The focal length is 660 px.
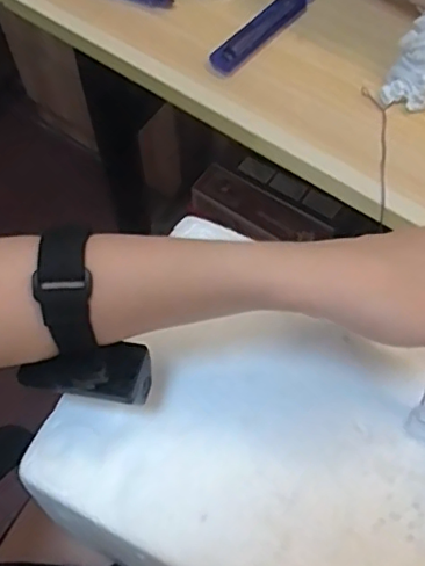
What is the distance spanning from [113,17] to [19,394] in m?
0.321

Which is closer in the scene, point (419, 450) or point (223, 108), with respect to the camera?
point (419, 450)

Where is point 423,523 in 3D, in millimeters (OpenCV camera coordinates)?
(123, 140, 391)

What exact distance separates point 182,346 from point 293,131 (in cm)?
16.3

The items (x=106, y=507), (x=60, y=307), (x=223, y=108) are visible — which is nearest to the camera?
(x=60, y=307)

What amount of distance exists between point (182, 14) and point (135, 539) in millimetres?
369

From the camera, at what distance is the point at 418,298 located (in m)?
0.316

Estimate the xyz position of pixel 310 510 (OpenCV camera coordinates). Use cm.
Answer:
(5.7, 13.3, 39.0)

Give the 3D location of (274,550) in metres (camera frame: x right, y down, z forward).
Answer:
(0.035, 0.152, 0.378)

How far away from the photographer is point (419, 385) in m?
0.428

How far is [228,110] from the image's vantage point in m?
0.449

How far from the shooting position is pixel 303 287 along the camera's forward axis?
310 mm

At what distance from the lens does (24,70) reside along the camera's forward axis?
1.174m

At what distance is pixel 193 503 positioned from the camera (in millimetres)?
390

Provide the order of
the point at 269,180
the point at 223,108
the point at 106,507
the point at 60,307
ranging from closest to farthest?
the point at 60,307 < the point at 106,507 < the point at 223,108 < the point at 269,180

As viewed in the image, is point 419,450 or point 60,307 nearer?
point 60,307

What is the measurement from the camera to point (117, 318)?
0.323m

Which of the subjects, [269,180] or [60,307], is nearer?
[60,307]

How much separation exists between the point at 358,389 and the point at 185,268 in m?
0.175

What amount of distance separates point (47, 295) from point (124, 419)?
13.3 cm

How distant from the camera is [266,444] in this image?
408mm

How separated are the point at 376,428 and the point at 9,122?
1.142 metres

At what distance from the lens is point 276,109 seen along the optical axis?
1.486 feet
